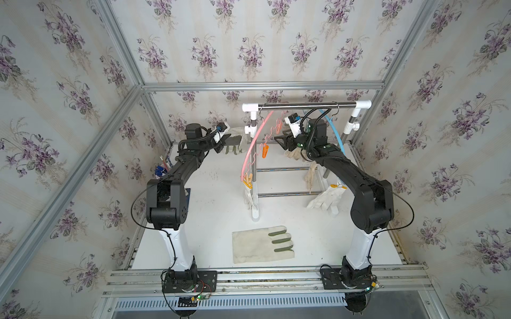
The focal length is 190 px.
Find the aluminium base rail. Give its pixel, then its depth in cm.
(400, 290), 74.8 cm
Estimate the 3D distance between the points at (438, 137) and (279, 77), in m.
0.700
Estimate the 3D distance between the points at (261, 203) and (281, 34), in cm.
77.1
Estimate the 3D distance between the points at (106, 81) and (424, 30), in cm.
127.2
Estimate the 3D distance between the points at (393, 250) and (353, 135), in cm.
68.7
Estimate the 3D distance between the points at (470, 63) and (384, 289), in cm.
82.7
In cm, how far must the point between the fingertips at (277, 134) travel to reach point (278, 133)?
1.9
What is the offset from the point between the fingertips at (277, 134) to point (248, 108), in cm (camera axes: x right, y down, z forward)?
-12.4, -5.8, -23.1
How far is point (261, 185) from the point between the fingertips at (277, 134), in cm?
28.4
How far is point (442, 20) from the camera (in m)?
0.706
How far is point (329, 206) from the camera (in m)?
0.889
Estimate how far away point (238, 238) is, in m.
0.852
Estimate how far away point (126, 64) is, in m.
0.853
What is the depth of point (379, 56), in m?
0.893
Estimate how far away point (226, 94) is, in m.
1.042
